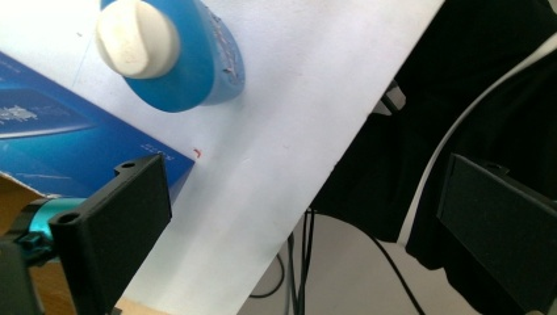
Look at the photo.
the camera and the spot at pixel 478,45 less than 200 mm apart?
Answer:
No
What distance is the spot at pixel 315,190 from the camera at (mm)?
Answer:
343 mm
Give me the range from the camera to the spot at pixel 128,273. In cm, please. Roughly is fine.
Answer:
7 cm
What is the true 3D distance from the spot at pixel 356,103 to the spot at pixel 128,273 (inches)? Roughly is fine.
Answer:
11 in
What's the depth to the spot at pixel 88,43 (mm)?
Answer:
299 mm
